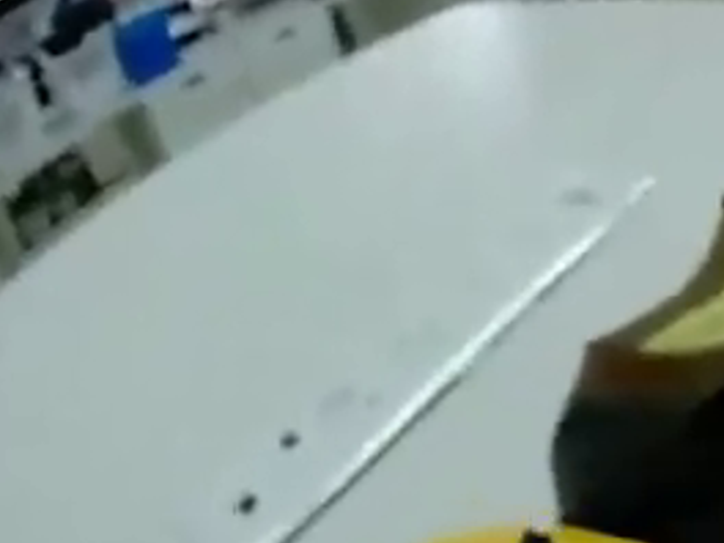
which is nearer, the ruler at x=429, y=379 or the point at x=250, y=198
ruler at x=429, y=379
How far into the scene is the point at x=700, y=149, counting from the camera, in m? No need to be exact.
0.30
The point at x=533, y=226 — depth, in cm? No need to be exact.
30
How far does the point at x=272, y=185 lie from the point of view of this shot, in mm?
501
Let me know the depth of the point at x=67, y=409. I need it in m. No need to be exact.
0.34
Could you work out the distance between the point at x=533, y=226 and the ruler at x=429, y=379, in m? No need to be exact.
0.11
